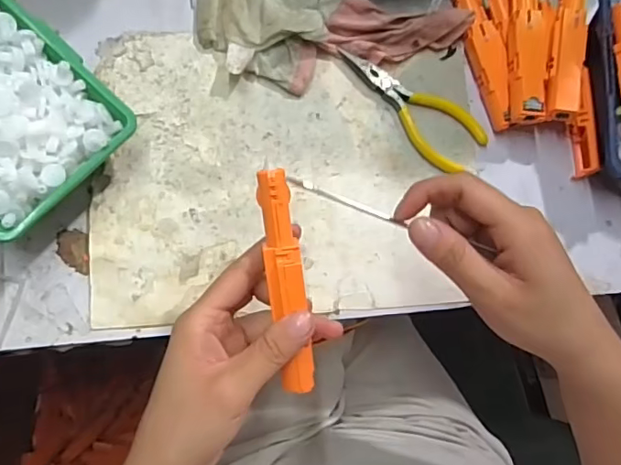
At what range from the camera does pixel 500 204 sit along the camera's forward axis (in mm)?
260

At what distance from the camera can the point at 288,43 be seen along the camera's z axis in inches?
15.12

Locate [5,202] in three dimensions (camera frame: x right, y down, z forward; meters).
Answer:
(-0.175, -0.017, 0.308)

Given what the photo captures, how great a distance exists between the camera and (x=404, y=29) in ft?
1.31

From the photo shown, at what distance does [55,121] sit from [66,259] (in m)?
0.09

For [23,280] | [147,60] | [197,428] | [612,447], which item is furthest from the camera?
[147,60]

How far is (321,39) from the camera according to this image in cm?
38.0

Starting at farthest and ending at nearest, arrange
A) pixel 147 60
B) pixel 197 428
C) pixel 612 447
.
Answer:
pixel 147 60, pixel 612 447, pixel 197 428

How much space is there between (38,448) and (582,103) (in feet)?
2.96

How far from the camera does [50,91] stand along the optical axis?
0.32 metres

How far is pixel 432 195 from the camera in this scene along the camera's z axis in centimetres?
27.2

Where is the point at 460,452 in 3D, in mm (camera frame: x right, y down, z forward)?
(125, 184, 445)

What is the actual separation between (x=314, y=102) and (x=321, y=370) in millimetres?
228

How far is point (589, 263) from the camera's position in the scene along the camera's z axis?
401mm

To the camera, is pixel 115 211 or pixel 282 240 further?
pixel 115 211

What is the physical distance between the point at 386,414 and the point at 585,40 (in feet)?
1.10

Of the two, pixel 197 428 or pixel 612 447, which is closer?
pixel 197 428

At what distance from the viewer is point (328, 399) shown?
0.47 m

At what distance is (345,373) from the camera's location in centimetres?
49.7

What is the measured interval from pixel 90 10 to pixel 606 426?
1.413ft

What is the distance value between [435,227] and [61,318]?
0.24m

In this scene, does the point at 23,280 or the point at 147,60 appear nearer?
the point at 23,280

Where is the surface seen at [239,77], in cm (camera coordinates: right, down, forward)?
(-5.2, -11.3, 38.9)
